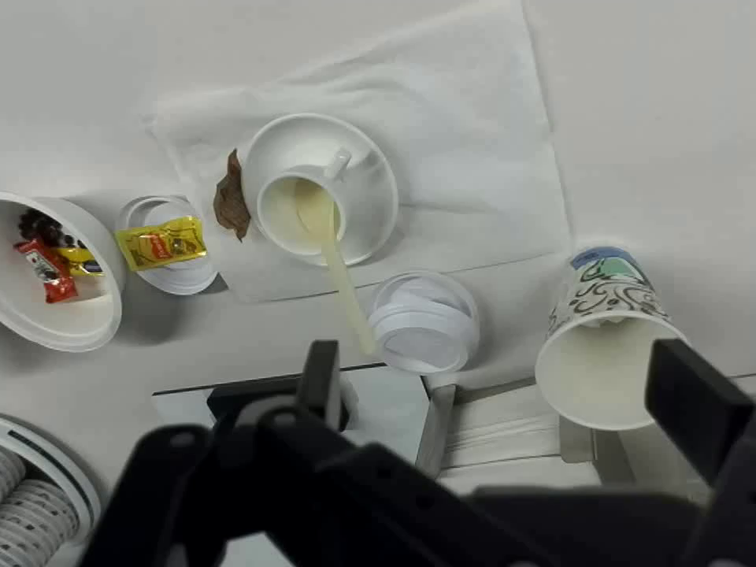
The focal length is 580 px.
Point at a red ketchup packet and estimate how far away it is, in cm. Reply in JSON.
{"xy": [50, 266], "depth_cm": 52.4}
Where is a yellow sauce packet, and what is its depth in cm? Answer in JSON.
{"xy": [161, 245], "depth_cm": 49.1}
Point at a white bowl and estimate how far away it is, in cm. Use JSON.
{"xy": [74, 325], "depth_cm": 53.8}
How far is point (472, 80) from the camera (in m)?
0.379
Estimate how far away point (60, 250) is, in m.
0.522
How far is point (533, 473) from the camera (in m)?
0.447
